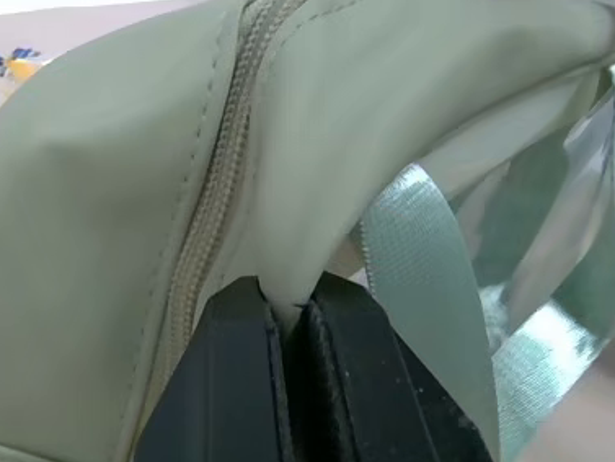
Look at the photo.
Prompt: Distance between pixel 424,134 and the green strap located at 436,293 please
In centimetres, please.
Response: ~2.8 centimetres

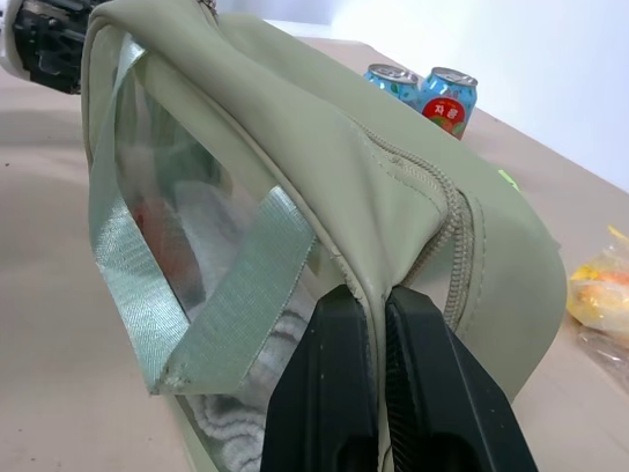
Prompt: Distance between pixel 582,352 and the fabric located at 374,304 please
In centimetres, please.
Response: ~28.6 centimetres

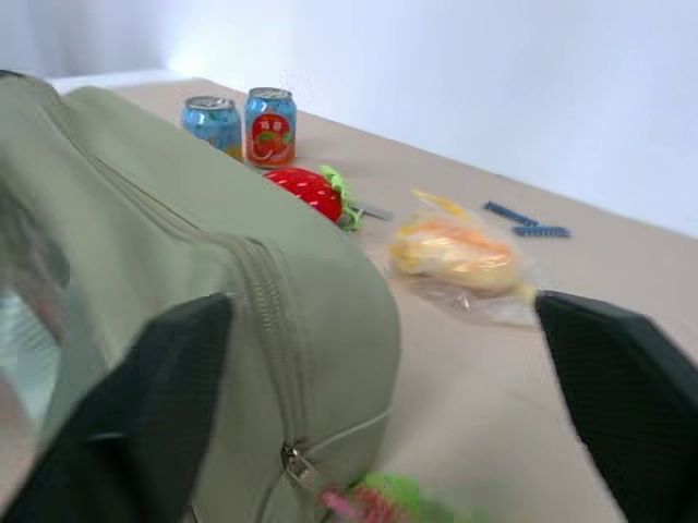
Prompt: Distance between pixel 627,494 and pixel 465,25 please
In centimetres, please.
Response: ~59.9 centimetres

